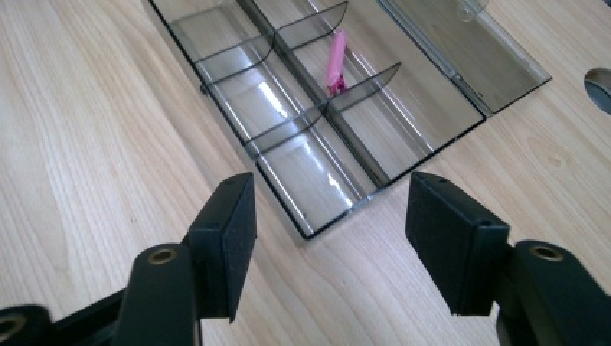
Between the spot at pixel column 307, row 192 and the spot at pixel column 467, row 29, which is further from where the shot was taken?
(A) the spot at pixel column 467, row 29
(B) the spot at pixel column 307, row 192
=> A
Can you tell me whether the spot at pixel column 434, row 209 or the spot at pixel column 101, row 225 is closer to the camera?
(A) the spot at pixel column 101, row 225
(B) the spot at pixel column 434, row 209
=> B
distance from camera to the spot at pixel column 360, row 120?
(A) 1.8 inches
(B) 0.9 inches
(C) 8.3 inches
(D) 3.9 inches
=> C
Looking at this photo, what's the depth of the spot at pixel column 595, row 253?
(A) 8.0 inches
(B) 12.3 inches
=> A
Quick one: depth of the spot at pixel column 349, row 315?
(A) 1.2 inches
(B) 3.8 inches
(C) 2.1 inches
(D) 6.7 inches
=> D
